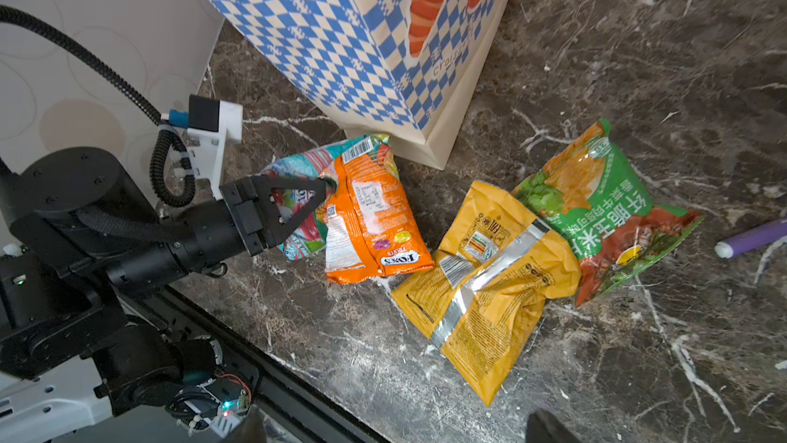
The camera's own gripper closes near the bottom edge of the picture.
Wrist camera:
What distance separates the purple marker from the camera? Answer in centimetres. 29 cm
left shift needed to align gripper with the purple marker? No
